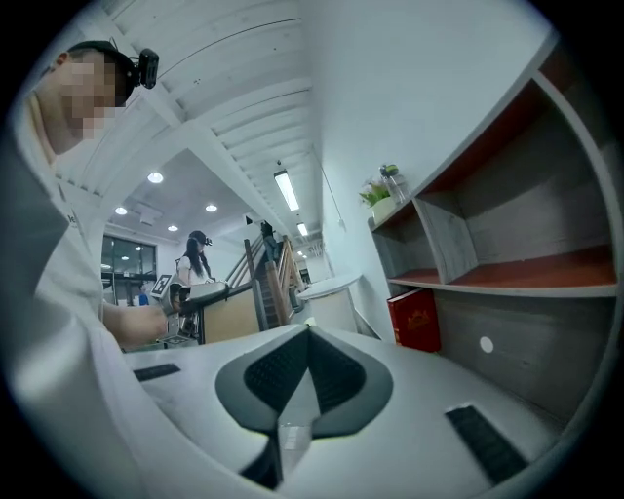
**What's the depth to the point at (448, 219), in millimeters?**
258 millimeters.

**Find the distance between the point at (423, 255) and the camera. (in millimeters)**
445 millimeters.

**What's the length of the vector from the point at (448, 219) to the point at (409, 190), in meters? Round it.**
0.19 meters.

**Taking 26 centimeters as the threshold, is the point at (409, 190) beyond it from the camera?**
Yep.

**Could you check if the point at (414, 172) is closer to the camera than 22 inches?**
Yep.

